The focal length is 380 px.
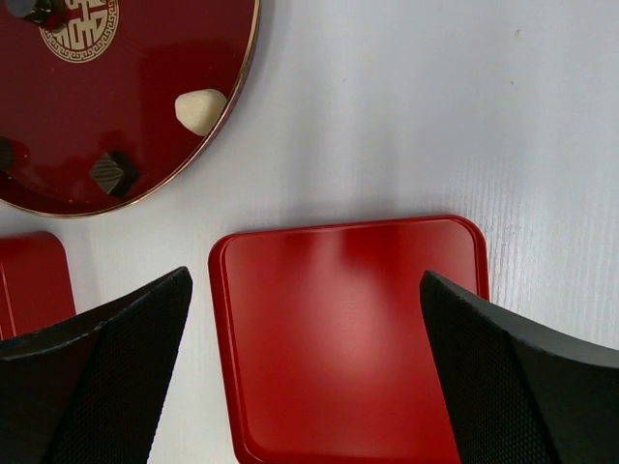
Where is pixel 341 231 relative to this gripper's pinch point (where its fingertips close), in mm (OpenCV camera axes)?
(24, -18, 108)

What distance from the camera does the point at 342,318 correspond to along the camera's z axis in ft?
0.87

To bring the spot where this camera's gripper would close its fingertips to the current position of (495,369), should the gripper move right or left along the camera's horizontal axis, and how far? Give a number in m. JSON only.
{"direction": "right", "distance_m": 0.047}

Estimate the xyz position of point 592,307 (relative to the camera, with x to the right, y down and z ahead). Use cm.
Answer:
(17.4, 4.7, 23.2)

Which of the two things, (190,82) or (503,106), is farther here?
(190,82)

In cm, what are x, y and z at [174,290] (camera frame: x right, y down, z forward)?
(-4.8, 2.1, 13.2)

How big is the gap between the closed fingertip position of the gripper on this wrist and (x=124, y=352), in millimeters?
71

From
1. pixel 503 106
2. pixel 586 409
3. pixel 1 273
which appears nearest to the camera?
pixel 586 409

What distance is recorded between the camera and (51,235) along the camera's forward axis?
1.001 ft

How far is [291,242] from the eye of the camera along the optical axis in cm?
26.5

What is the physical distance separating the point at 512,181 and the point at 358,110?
0.348 feet

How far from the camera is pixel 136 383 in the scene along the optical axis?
10.4cm

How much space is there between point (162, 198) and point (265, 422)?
18.6cm

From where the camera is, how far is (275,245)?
10.52 inches

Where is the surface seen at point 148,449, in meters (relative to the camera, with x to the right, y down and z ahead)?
(-0.049, 0.065, 0.113)

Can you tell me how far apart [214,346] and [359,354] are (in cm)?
11.0

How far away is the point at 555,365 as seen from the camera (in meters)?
0.07

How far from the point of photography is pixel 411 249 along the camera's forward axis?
0.25 m

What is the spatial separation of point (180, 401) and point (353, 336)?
15.2 centimetres

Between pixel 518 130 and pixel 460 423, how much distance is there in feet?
0.61

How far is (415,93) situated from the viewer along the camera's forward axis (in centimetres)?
23.9

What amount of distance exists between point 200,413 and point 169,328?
8.16 inches

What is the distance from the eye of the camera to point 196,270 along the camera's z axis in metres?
0.28

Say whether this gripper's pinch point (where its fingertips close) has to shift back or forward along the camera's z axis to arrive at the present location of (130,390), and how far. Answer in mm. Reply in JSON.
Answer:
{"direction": "back", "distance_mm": 49}

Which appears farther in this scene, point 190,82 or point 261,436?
point 261,436

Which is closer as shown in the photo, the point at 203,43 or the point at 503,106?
the point at 503,106

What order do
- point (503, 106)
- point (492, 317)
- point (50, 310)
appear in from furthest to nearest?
point (50, 310) > point (503, 106) > point (492, 317)
